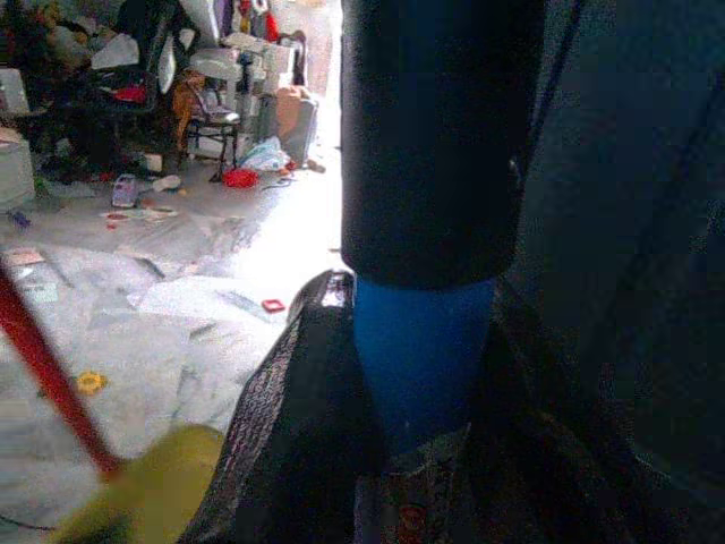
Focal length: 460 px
Q: Which of pixel (28, 516) and pixel (403, 414) is at the front, depth-wise? Answer in a sentence.
A: Comparing how far pixel (28, 516) and pixel (403, 414) are from the camera, the nearer is pixel (403, 414).
Q: Which of pixel (66, 478) and pixel (348, 387) is at the front, depth-wise? Answer in a sentence.
A: Comparing how far pixel (66, 478) and pixel (348, 387) are from the camera, the nearer is pixel (348, 387).
Q: Which of pixel (451, 443) and pixel (39, 458) is at the front, depth-wise? Answer in a sentence.
A: Comparing how far pixel (451, 443) and pixel (39, 458) are from the camera, the nearer is pixel (451, 443).
Q: what is distance of pixel (514, 366) to the camera
Answer in a sentence.
A: The z-distance from the camera to pixel (514, 366) is 6.2 cm.
